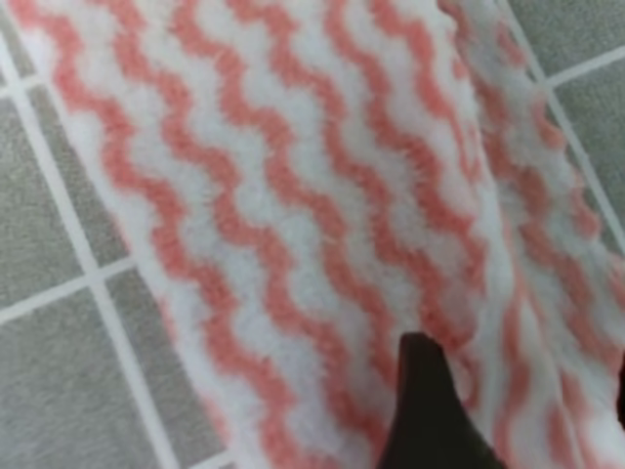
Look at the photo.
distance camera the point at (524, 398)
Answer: Roughly 14.0 centimeters.
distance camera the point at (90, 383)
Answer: Roughly 12.7 centimeters.
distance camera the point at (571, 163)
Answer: Roughly 14.4 centimeters.
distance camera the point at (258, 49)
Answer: Roughly 13.8 centimeters.
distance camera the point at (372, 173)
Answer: Roughly 13.7 centimeters.
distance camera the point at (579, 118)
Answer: Roughly 14.6 centimeters.
